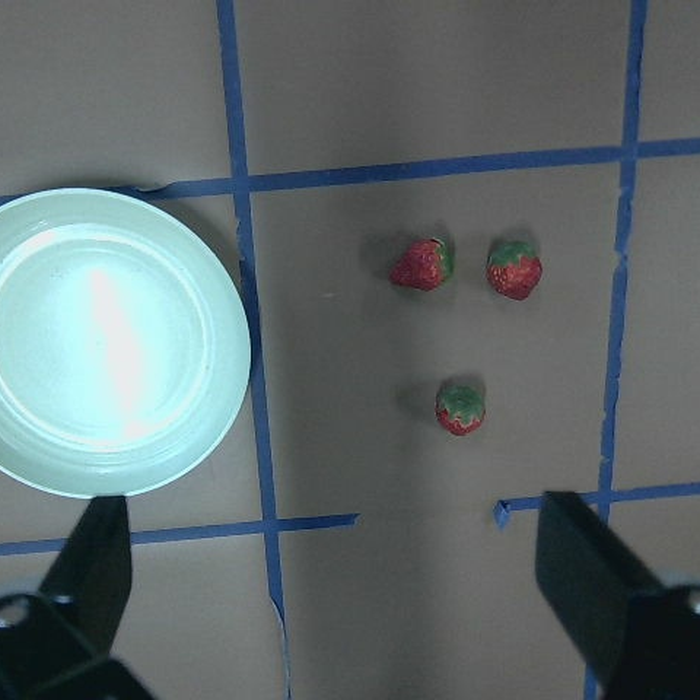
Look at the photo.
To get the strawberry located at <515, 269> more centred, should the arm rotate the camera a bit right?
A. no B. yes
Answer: B
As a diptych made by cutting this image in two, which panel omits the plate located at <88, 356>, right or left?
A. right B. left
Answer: A
